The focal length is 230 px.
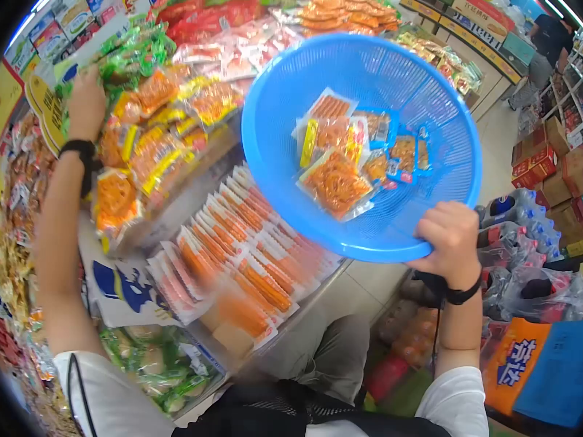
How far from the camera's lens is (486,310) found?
45.6 cm

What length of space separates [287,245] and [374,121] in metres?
0.254

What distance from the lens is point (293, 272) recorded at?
12.69 inches

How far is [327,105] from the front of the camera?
0.352 m

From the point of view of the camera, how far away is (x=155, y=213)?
310 mm

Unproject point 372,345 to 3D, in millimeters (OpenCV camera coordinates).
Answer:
(383, 625, 913)

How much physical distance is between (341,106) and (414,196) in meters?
0.201

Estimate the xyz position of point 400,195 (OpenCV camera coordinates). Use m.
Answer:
(0.178, -0.037, 0.336)

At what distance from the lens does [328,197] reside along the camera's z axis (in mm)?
324

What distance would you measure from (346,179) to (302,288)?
0.565ft

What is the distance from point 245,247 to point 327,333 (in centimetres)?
51.1

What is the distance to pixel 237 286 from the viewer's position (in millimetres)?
326

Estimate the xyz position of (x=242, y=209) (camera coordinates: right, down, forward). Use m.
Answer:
(-0.078, -0.015, 0.352)

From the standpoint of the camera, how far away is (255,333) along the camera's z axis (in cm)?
32.5

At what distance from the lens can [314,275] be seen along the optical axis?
0.320 meters

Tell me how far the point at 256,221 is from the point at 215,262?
92 mm

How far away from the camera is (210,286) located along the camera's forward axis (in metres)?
0.341
